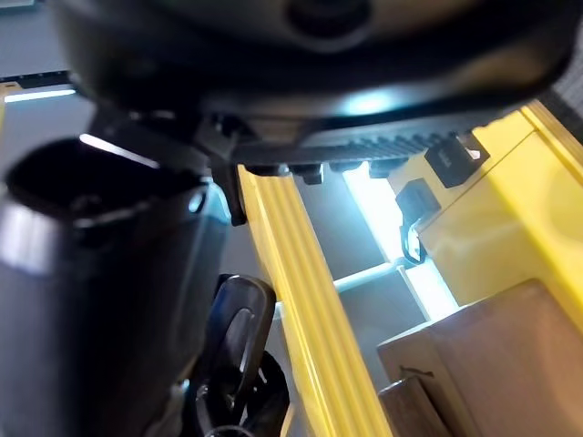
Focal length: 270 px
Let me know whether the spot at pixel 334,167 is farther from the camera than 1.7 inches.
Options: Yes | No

Yes

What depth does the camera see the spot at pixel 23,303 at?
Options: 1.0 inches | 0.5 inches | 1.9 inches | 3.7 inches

1.9 inches

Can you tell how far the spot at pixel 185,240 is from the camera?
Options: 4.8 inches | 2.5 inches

2.5 inches

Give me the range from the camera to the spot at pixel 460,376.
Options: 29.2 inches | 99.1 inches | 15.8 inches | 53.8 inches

15.8 inches

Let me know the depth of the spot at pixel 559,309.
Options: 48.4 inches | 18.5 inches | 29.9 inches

18.5 inches

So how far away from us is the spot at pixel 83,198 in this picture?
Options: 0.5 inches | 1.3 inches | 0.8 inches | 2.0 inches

2.0 inches

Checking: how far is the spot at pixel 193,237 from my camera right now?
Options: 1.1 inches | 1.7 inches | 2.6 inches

2.6 inches

